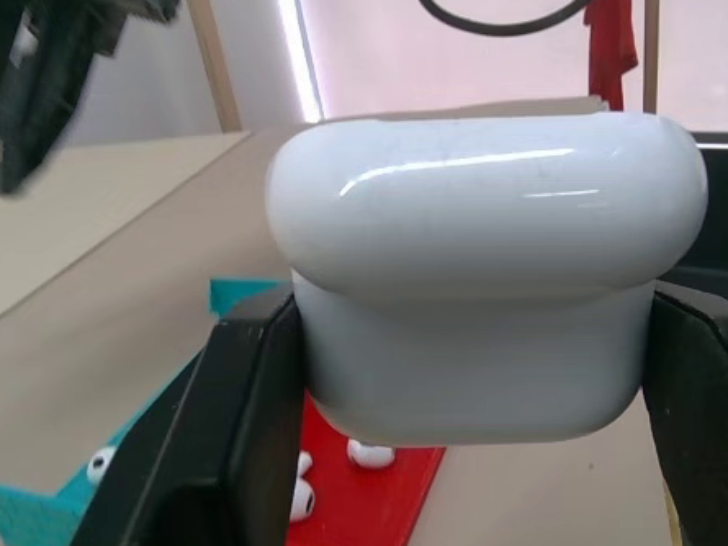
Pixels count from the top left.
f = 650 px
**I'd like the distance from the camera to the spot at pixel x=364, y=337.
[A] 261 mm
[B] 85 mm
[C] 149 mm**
B

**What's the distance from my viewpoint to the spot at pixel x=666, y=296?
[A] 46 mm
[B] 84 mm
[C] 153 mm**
B

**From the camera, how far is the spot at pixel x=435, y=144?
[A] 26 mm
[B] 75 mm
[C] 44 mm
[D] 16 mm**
B

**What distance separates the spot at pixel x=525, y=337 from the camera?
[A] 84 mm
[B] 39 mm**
A

